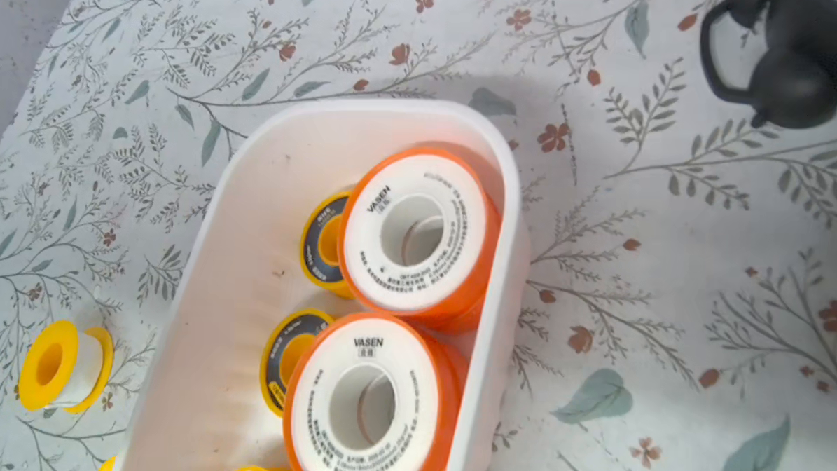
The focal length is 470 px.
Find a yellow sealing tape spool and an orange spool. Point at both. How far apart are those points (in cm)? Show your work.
Yellow sealing tape spool: at (321, 235), depth: about 26.6 cm
Orange spool: at (419, 217), depth: about 21.4 cm
Difference in the image plane: about 5.9 cm
Depth difference = 26.6 - 21.4 = 5.2 cm
Distance = sqrt(difference in the image plane^2 + depth difference^2) = sqrt(5.9^2 + 5.2^2) = 7.9 cm
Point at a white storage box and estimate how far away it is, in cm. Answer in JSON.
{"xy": [204, 425], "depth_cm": 24.3}
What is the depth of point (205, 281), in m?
0.235
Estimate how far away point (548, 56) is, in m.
0.267
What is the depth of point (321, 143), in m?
0.248
